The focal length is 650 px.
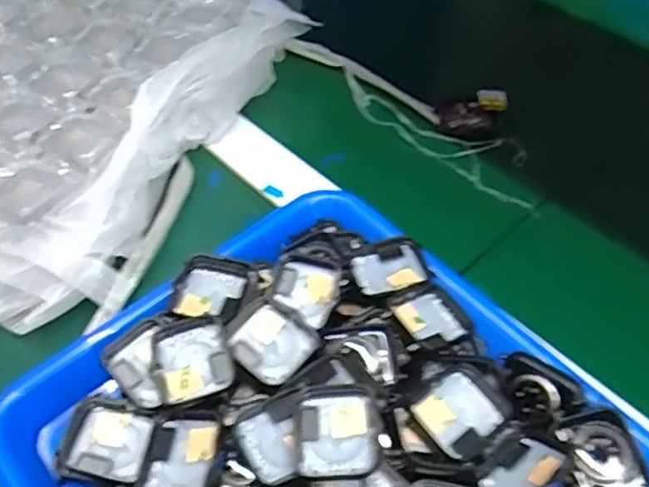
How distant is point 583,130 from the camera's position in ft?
1.724

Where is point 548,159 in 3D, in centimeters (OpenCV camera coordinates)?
(18.5, -7.0, 53.6)

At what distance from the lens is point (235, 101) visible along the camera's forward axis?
0.486 metres

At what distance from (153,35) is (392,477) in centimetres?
35.6

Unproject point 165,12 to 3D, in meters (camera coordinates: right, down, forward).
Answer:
(-0.121, -0.175, 0.493)

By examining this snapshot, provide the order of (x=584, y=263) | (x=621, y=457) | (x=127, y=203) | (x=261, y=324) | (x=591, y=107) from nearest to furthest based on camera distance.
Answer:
(x=621, y=457) < (x=261, y=324) < (x=127, y=203) < (x=584, y=263) < (x=591, y=107)

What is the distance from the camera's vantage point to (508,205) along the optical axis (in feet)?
1.464

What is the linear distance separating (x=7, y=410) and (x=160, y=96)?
203mm

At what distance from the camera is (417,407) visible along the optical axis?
1.007 ft

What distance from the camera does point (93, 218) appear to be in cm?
37.5

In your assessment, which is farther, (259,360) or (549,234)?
(549,234)

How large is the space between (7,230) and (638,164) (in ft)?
1.517

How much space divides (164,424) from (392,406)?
10.9 cm

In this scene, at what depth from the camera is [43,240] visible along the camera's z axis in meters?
0.369

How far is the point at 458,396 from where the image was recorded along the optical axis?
314mm

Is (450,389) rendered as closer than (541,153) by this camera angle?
Yes

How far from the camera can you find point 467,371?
31.8 centimetres

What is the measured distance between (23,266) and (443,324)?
9.21 inches

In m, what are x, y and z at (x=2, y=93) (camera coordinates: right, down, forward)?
(-0.221, -0.103, 0.446)

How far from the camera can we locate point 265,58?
0.497 m

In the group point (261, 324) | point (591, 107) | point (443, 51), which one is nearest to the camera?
point (261, 324)

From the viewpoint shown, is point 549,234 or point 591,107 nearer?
point 549,234
